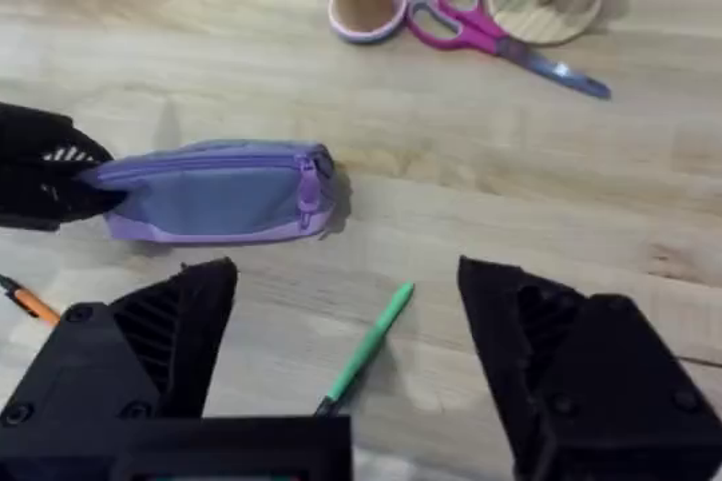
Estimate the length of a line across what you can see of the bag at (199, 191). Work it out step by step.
Real size: about 16.5 cm
Opposite edges: (126, 191), (333, 191)
Apparent size = 333 - 126 = 207 px
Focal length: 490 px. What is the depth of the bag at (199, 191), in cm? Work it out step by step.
Depth = focal length * real size / apparent size = 490 * 16.5 / 207 = 39.1 cm
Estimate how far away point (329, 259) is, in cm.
42.5
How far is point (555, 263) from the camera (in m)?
0.387
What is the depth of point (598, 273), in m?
0.379
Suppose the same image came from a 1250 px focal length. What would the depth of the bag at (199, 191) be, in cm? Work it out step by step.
Depth = focal length * real size / apparent size = 1250 * 16.5 / 207 = 99.6 cm
